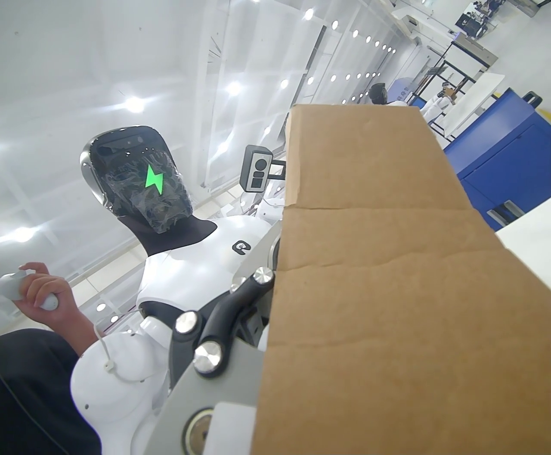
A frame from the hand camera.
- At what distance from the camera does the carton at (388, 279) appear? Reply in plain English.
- Somewhere near 6.4 cm.
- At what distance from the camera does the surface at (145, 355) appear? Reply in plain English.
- Somewhere near 29.8 cm.
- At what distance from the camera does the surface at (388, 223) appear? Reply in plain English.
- Somewhere near 8.0 cm.
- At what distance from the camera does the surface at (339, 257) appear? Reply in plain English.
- Somewhere near 7.1 cm.
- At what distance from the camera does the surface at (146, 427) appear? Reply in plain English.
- Somewhere near 24.1 cm.
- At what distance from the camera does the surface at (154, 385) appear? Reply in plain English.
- Somewhere near 28.5 cm.
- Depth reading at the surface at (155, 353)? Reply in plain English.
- Its depth is about 31.4 cm.
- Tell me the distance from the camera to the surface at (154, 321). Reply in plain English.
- Looks like 34.2 cm.
